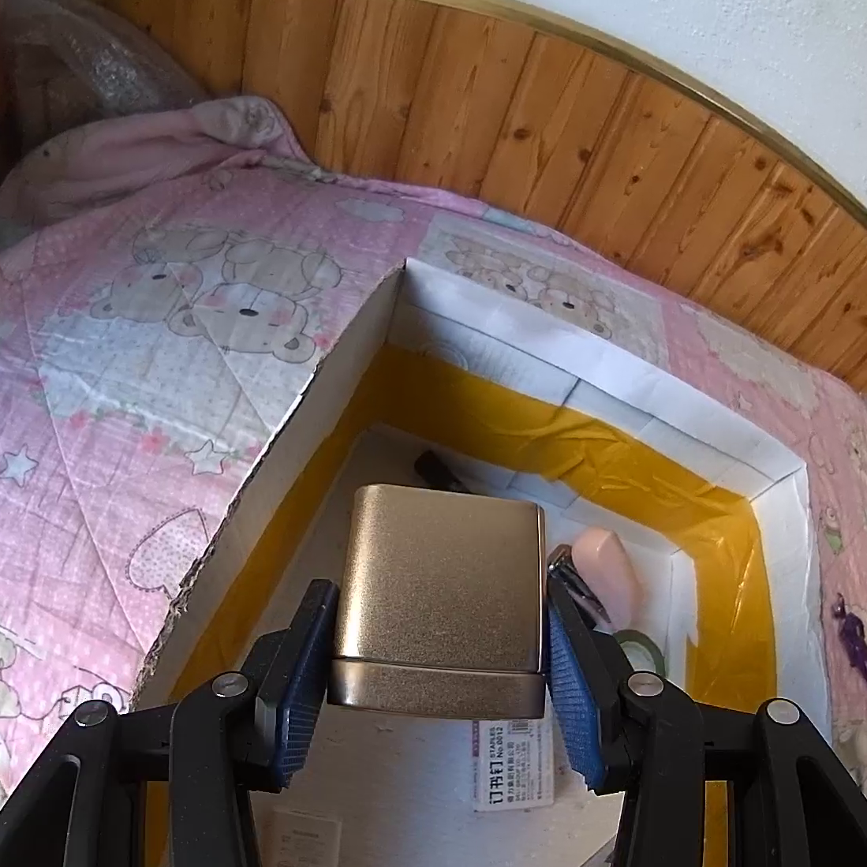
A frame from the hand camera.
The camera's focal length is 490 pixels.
In the frame, the white cardboard box at <783, 495> relative to the gold metal tin at <440, 573> is on the right.
Camera depth of the gold metal tin at <440, 573> relative to the white cardboard box at <783, 495>: closer.
